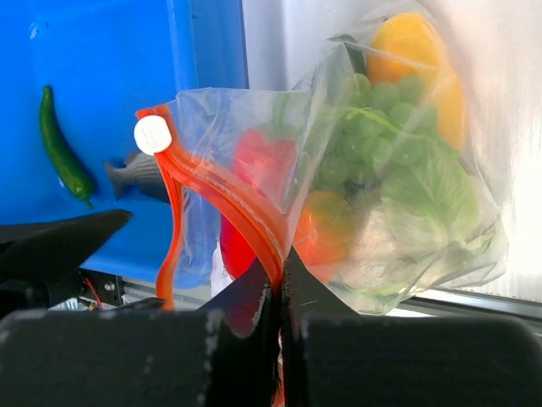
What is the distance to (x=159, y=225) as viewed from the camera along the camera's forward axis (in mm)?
452

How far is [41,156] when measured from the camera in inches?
21.70

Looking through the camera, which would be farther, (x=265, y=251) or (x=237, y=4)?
(x=237, y=4)

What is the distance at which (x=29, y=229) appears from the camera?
0.234m

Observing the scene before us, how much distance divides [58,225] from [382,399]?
9.83 inches

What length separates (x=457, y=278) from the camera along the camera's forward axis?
324 mm

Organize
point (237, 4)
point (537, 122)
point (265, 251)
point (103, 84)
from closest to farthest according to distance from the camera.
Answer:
1. point (265, 251)
2. point (537, 122)
3. point (237, 4)
4. point (103, 84)

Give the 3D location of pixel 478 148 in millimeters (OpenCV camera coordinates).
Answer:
(168, -45, 305)

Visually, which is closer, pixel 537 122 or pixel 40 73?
pixel 537 122

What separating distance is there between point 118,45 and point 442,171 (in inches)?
15.47

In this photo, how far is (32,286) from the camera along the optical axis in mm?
252

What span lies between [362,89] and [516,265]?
0.647ft

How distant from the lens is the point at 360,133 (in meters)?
0.291

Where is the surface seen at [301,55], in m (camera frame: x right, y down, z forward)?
(0.028, -0.139, 0.356)

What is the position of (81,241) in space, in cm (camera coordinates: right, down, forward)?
(-12.5, 2.5, 25.1)

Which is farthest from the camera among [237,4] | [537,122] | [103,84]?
[103,84]

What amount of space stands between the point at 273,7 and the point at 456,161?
0.705ft

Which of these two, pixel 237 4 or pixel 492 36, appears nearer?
pixel 492 36

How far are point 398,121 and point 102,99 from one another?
381mm

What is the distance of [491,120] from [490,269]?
123 millimetres

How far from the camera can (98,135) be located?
51.1cm

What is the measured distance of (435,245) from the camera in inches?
11.56

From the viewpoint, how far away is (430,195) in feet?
0.947
